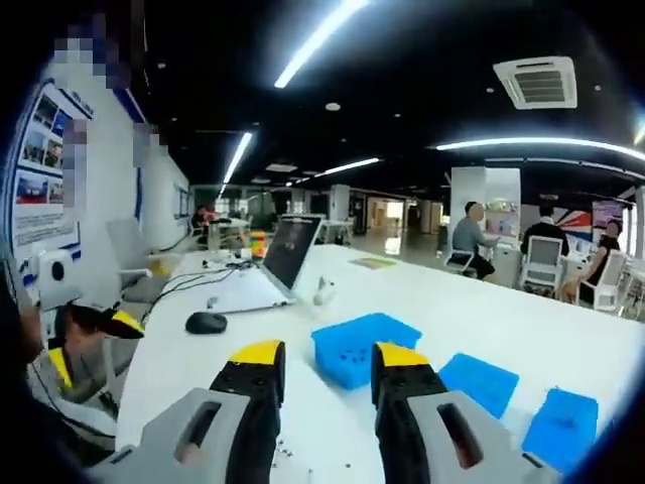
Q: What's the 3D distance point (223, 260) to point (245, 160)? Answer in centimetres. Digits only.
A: 469
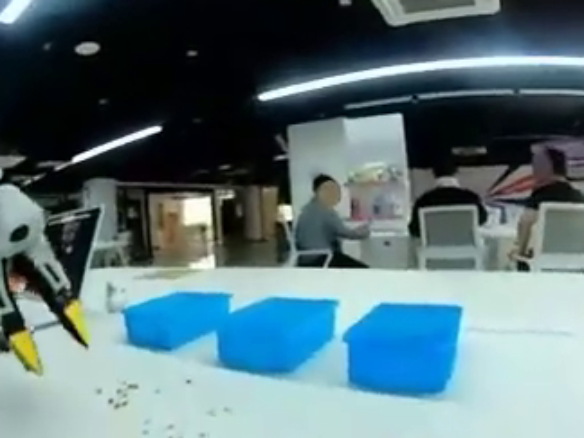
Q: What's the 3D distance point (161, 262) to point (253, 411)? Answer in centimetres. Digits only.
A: 454
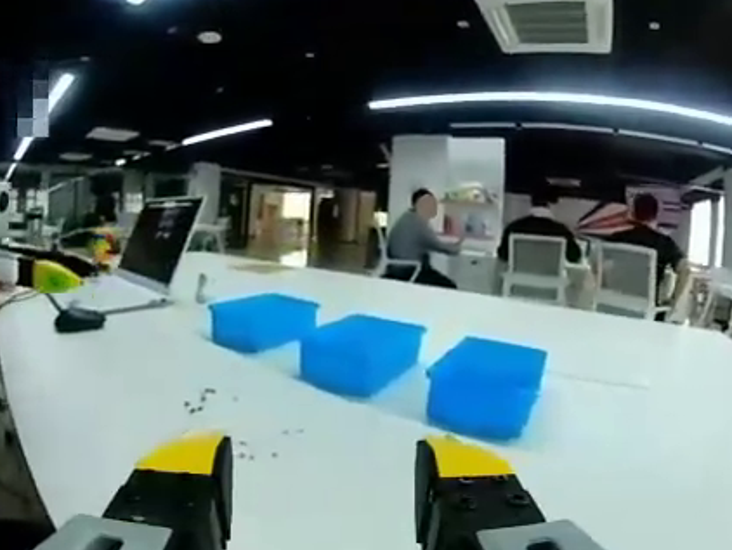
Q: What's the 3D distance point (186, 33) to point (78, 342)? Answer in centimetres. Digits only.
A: 324
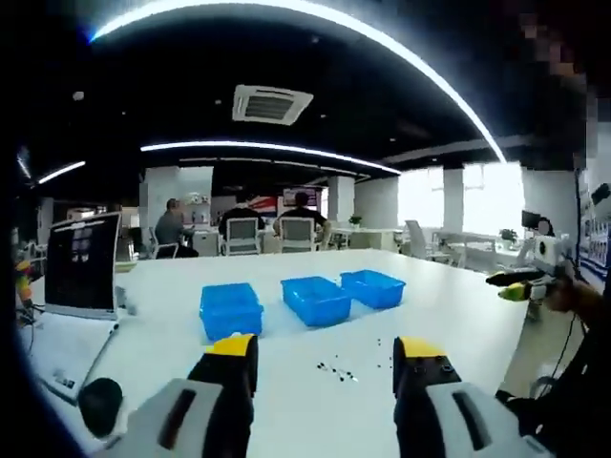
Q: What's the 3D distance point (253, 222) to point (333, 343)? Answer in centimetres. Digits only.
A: 254
